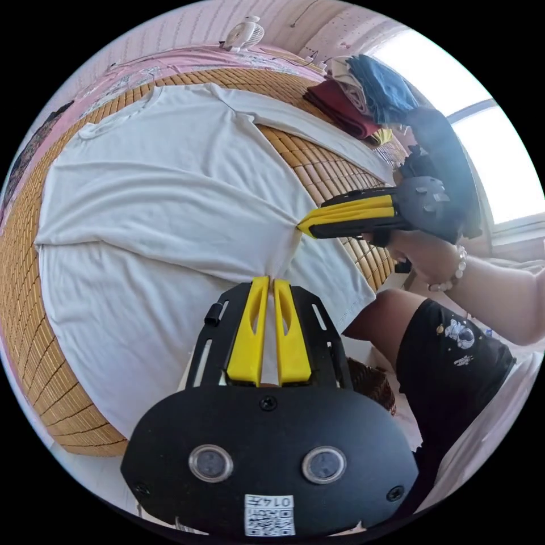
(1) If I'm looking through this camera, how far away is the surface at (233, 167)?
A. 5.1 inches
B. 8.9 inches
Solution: B. 8.9 inches
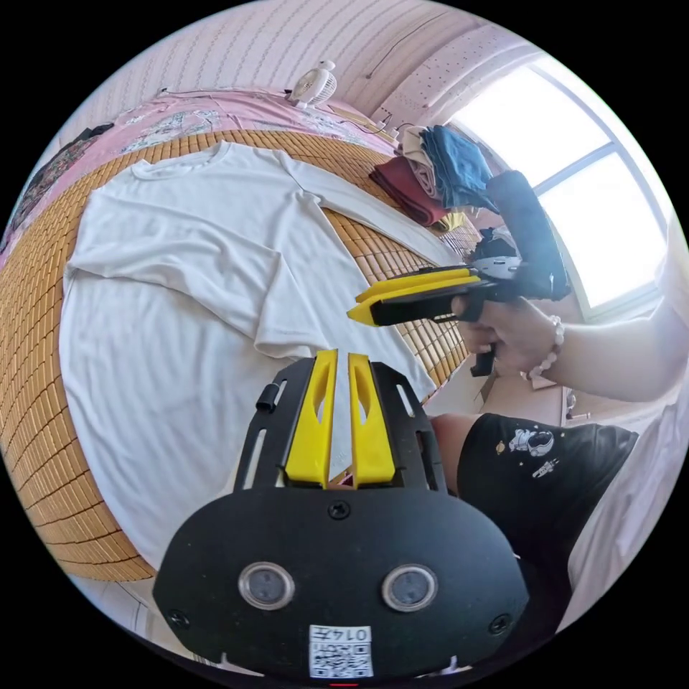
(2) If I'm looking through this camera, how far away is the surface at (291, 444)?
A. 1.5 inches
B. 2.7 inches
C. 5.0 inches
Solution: B. 2.7 inches
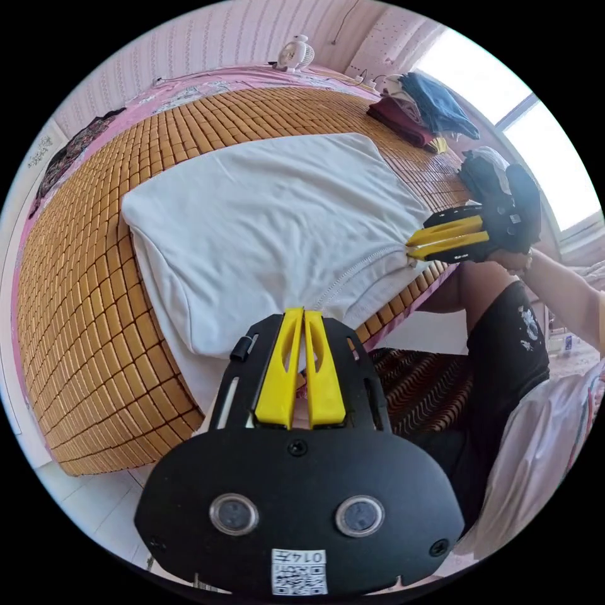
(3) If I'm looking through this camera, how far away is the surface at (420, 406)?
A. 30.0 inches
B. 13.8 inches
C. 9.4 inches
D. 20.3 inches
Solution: B. 13.8 inches
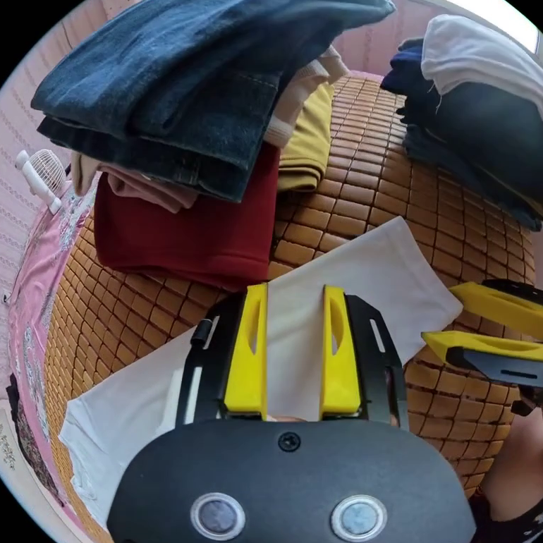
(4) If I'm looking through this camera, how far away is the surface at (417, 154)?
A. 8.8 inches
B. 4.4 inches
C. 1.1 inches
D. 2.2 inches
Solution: A. 8.8 inches
